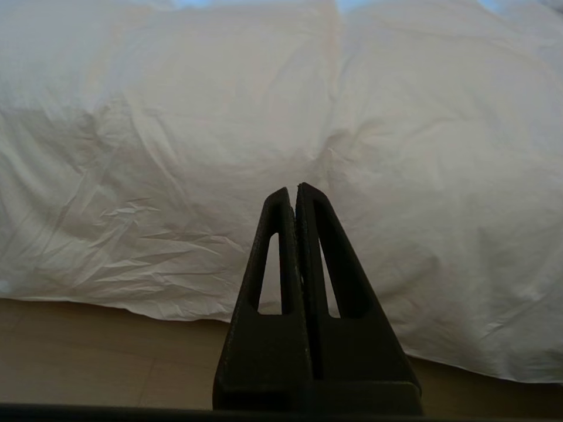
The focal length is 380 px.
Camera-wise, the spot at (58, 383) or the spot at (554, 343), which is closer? spot at (554, 343)
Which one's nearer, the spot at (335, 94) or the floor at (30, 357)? spot at (335, 94)
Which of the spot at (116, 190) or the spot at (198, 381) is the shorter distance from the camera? spot at (116, 190)
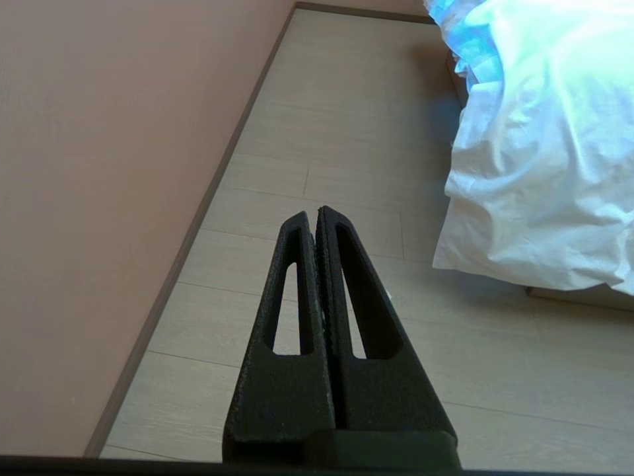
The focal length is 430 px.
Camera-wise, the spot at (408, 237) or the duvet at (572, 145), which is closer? duvet at (572, 145)
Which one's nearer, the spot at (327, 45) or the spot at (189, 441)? spot at (189, 441)
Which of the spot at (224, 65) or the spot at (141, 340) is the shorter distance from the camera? spot at (141, 340)
